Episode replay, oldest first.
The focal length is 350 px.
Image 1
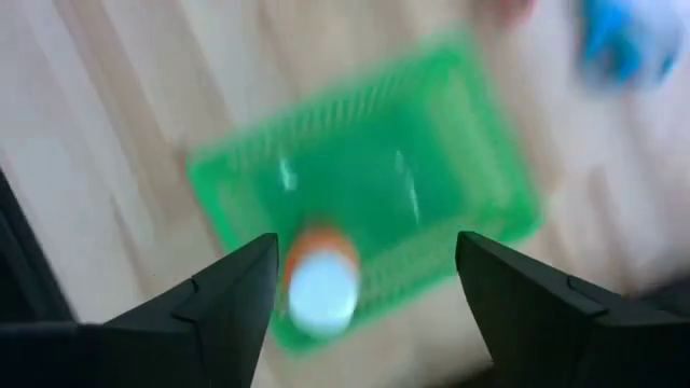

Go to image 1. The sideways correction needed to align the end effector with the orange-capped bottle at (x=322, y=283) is 2 cm left.
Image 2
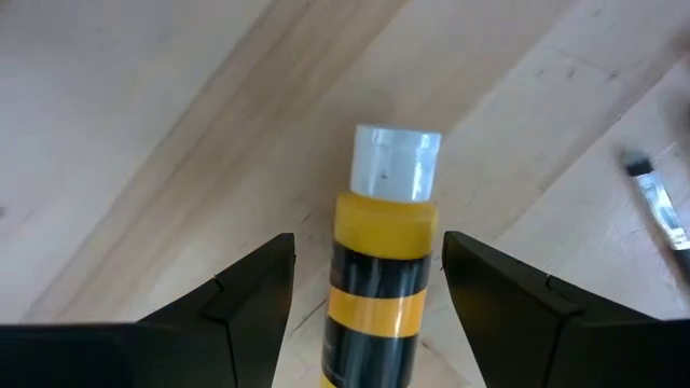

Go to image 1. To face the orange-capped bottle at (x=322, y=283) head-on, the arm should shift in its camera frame down.
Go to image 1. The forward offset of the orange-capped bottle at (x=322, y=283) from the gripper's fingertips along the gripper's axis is 2 cm.
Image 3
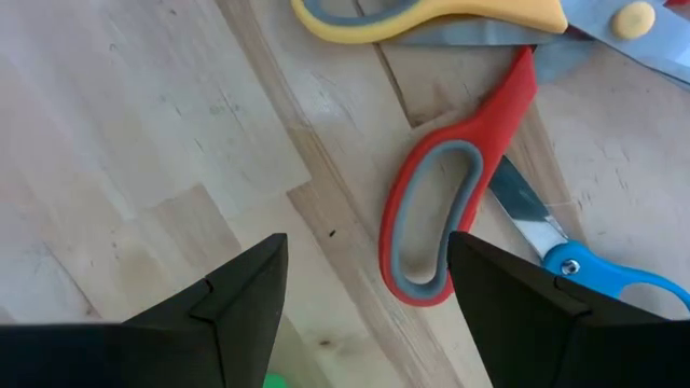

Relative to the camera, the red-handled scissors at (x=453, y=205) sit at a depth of 13 cm.
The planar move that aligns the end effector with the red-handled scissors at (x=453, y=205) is 3 cm right and 0 cm up.
